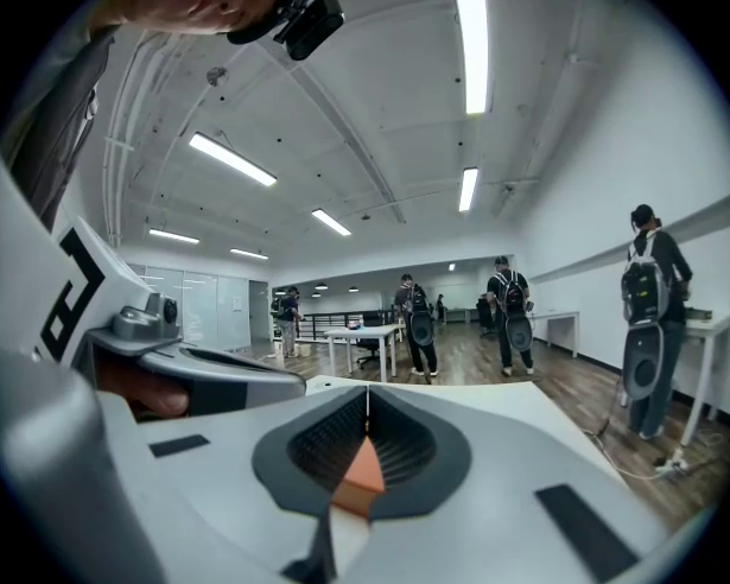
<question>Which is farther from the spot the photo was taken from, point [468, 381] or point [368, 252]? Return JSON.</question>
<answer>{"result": "point [368, 252]"}</answer>
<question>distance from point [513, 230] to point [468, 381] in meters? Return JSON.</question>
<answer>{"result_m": 3.75}</answer>
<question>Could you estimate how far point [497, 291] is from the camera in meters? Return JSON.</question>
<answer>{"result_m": 1.96}</answer>
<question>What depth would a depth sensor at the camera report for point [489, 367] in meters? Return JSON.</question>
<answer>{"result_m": 2.25}</answer>
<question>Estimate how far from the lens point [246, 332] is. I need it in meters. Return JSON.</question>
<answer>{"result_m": 4.87}</answer>
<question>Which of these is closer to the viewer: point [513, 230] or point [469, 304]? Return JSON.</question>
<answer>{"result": "point [513, 230]"}</answer>
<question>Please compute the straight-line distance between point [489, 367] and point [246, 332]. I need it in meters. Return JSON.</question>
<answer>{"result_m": 6.12}</answer>
